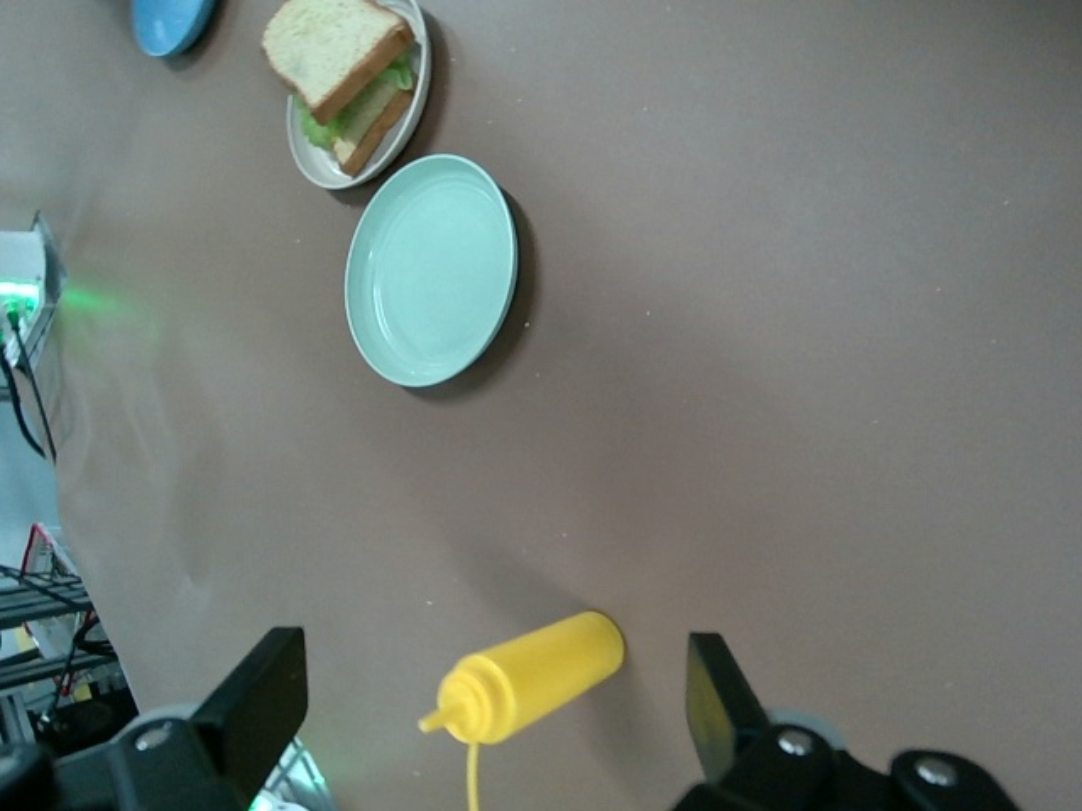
Which of the yellow bottle and the sandwich is at the front, depth-wise? Return JSON.
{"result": "yellow bottle"}
What does the yellow bottle measure across? Use inches. Return JSON.
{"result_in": 1.8}
